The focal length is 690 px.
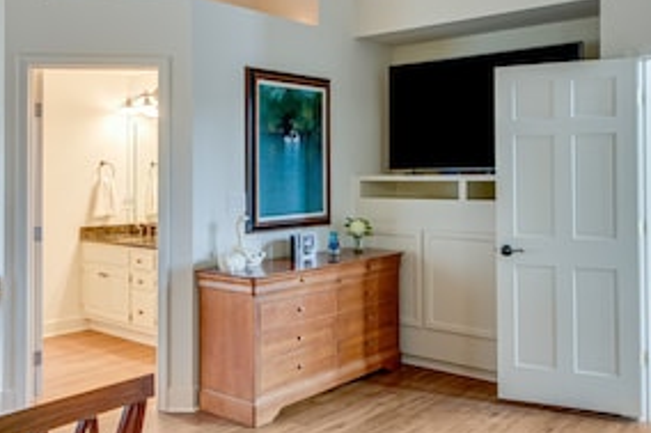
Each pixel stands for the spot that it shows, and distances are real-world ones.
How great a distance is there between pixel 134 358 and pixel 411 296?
6.92ft

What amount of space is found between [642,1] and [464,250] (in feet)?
6.21

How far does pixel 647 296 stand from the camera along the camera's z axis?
4.05 m

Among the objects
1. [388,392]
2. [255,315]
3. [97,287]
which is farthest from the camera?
[97,287]

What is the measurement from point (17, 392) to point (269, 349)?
1.52 m

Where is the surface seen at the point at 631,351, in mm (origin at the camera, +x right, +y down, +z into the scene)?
(1674, 732, 4060)

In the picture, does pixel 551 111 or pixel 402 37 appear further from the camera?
pixel 402 37

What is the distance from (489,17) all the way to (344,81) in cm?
112

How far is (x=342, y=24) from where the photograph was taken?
16.7 ft

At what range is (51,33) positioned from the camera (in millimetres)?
3855

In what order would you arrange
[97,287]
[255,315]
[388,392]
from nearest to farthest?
[255,315] < [388,392] < [97,287]

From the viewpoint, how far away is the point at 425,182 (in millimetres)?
5382

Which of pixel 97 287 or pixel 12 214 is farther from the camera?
pixel 97 287

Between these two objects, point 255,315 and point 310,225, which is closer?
point 255,315

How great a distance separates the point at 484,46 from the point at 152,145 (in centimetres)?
302

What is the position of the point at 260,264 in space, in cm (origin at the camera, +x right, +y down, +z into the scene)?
(-40, 28, 417)

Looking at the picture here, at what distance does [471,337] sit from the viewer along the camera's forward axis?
16.0 ft

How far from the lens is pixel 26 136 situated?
3.88m

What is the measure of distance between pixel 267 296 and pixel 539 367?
5.58 ft

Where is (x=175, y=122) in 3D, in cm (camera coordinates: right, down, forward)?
(-90, -56, 402)

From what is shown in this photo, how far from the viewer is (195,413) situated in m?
4.08

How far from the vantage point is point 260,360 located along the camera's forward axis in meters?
3.89

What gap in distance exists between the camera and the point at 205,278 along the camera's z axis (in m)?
4.03
